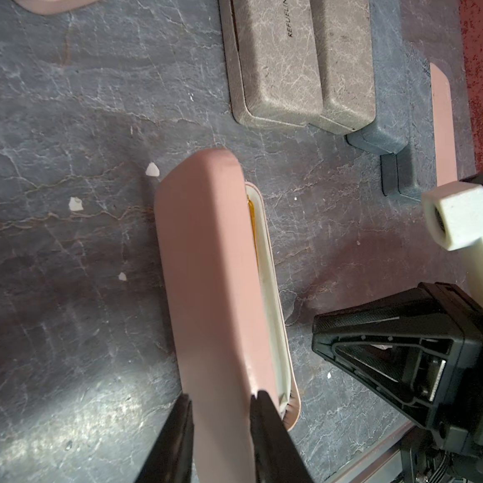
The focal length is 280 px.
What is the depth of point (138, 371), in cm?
16.0
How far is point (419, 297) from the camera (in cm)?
19.1
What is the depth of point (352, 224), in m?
0.284
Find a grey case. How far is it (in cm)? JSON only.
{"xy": [269, 37], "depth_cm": 18.9}
